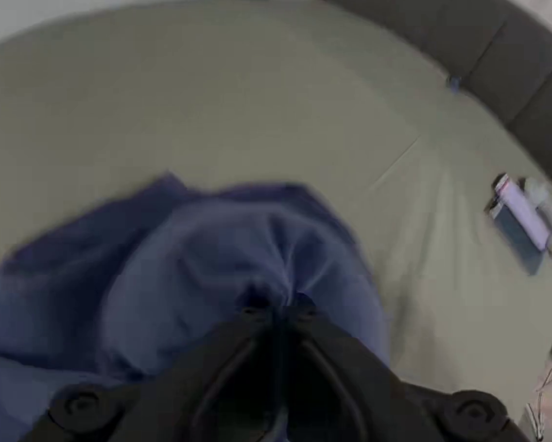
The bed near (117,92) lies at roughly 309 mm from the camera.
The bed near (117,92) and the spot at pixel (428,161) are 459 mm apart.
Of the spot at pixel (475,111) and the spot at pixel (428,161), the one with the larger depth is the spot at pixel (475,111).
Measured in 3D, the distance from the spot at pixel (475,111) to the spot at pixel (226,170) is 561 mm.
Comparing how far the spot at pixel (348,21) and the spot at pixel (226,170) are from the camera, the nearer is the spot at pixel (226,170).
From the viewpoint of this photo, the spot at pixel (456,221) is 319 mm away.
